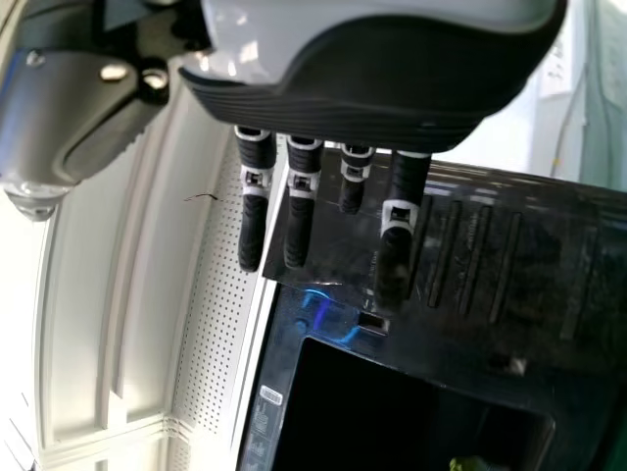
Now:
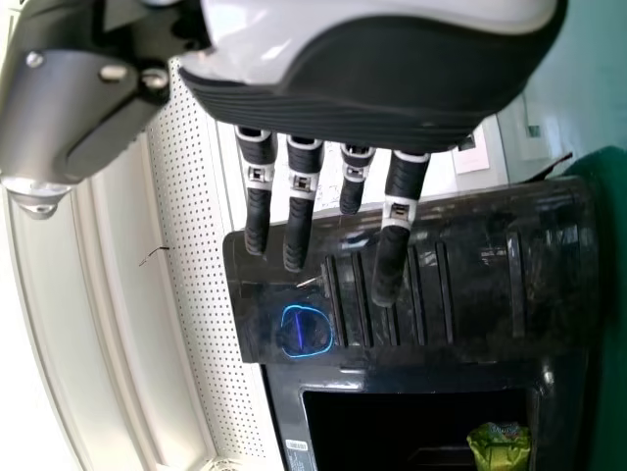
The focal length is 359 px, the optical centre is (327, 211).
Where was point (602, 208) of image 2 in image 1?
out of view
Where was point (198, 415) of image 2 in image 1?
[171, 365]
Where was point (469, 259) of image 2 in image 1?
[541, 238]
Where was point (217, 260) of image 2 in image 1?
hidden
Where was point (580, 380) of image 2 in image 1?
[602, 424]
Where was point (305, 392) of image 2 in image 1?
[306, 339]
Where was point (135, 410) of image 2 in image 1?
[116, 329]
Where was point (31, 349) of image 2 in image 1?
[48, 223]
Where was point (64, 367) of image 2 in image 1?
[70, 255]
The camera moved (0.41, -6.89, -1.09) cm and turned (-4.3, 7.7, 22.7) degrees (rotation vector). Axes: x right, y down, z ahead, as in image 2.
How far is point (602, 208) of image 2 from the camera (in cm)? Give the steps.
Same point in image 1: out of view, so can't triangulate
Depth ≈ 17.5 cm
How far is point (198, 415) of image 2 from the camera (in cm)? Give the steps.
Same point in image 1: (171, 365)
Lens distortion: too large to triangulate
Depth ≈ 103.6 cm
